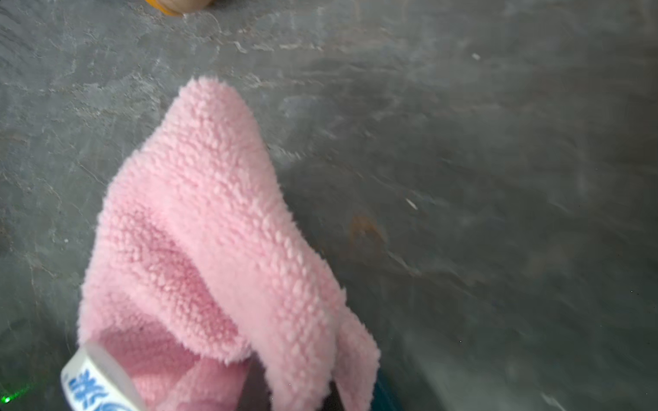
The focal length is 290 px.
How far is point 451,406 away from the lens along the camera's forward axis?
14.0 cm

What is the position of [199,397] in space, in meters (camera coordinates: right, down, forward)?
(-0.036, 0.048, 0.077)

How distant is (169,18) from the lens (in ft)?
0.650

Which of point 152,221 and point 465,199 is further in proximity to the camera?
point 465,199

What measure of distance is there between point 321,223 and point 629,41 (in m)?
0.146

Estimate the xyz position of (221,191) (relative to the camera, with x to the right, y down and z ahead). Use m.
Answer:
(-0.028, -0.004, 0.072)

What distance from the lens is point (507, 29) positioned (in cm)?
14.2

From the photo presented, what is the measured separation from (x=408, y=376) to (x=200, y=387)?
3.90 inches

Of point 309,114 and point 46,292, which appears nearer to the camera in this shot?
point 309,114

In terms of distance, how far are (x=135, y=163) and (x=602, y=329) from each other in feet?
0.578

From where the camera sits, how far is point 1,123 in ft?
0.821

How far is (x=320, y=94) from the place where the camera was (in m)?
0.164

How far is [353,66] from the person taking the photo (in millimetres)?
160

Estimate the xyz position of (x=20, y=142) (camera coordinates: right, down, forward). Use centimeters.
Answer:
(-30.1, -5.6, 23.9)

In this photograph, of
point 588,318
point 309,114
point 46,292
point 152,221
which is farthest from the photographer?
point 46,292

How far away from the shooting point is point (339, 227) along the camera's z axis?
156mm

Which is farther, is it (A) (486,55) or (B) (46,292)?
(B) (46,292)

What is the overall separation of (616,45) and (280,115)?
5.93 inches

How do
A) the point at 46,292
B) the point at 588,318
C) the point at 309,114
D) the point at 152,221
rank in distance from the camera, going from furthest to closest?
the point at 46,292 → the point at 309,114 → the point at 588,318 → the point at 152,221

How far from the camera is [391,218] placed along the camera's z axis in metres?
0.150

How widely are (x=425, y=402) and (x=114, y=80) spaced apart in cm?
28.8

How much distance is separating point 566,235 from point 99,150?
0.296 m

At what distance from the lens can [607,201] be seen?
0.131 meters
